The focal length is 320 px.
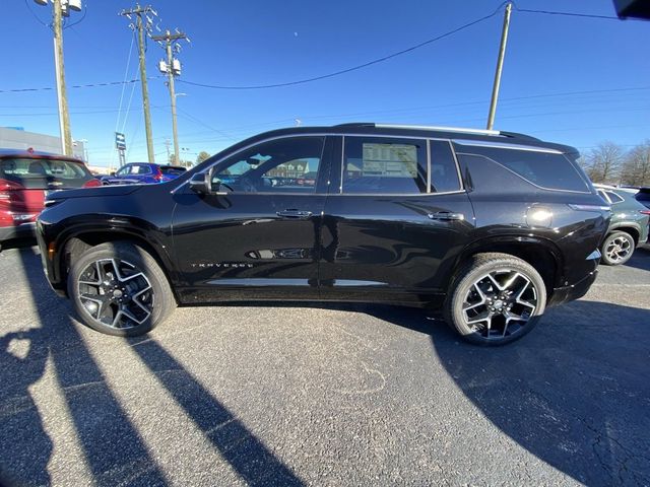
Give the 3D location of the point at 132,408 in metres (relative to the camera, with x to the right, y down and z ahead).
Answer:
(-1.25, 1.07, 2.04)

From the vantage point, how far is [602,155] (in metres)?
43.1

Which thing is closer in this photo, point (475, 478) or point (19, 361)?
point (475, 478)

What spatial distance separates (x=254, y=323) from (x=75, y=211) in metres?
1.86

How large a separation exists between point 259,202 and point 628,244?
7.27 meters

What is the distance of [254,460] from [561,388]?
227 centimetres

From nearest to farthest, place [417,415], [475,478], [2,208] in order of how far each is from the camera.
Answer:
[475,478] < [417,415] < [2,208]

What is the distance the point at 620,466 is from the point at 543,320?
6.41 ft

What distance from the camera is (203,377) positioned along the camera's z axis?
2.35 metres

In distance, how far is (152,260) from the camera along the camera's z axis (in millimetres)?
2799

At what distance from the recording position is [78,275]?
2791mm

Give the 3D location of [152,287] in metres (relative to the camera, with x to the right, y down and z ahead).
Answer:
(-1.53, 0.39, 2.81)

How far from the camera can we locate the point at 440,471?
169cm

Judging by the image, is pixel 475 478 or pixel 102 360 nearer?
pixel 475 478

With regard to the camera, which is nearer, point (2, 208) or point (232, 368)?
point (232, 368)

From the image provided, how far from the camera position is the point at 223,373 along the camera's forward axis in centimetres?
241

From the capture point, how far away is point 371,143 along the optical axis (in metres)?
2.78

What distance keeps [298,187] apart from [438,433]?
2.08m

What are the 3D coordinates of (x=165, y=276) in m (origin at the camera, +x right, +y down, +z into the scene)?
(-1.44, 0.30, 2.84)

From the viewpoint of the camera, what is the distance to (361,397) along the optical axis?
7.29ft

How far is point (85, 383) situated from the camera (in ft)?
7.41

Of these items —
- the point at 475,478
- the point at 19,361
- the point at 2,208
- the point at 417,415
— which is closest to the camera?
the point at 475,478

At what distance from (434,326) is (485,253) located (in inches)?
37.0
